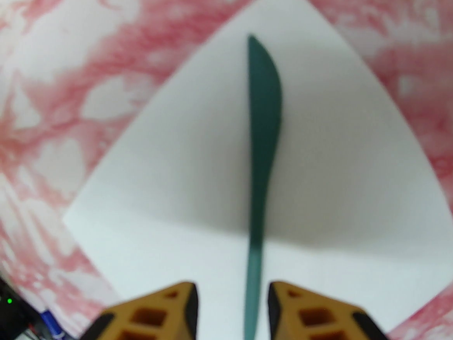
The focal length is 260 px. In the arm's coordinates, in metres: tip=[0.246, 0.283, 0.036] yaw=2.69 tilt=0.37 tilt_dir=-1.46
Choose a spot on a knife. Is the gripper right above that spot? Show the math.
Knife: pixel (262, 135)
Where the gripper would land: (252, 254)
Gap right in the image ≈ 0.004 m
Gap up in the image ≈ 0.058 m
Image right, in the arm's axes = (cos(yaw), sin(yaw)) = (cos(2.69), sin(2.69)) = (-0.900, 0.436)
Image up, in the arm's axes = (-sin(yaw), cos(yaw)) = (-0.436, -0.900)
Move = gap right × image right + gap up × image up = 0.004 × (-0.900, 0.436) + 0.058 × (-0.436, -0.900) = (-0.029, -0.050) m
Target = tip + move = (0.246, 0.283) + (-0.029, -0.050) = (0.217, 0.233) m
Distance to move = √((-0.029)² + (-0.050)²) = 0.058 m
Lined up (within 0.02 m)? 0.058 ≥ 0.02, so no
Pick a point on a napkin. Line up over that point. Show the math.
Napkin: pixel (349, 174)
Where the gripper would land: (252, 254)
Gap right in the image ≈ 0.043 m
Gap up in the image ≈ 0.041 m
Image right, in the arm's axes = (cos(yaw), sin(yaw)) = (cos(2.69), sin(2.69)) = (-0.900, 0.436)
Image up, in the arm's axes = (-sin(yaw), cos(yaw)) = (-0.436, -0.900)
Move = gap right × image right + gap up × image up = 0.043 × (-0.900, 0.436) + 0.041 × (-0.436, -0.900) = (-0.057, -0.018) m
Target = tip + move = (0.246, 0.283) + (-0.057, -0.018) = (0.189, 0.265) m
Distance to move = √((-0.057)² + (-0.018)²) = 0.060 m
Lined up to begin with (within 0.02 m)? 0.060 ≥ 0.02, so no
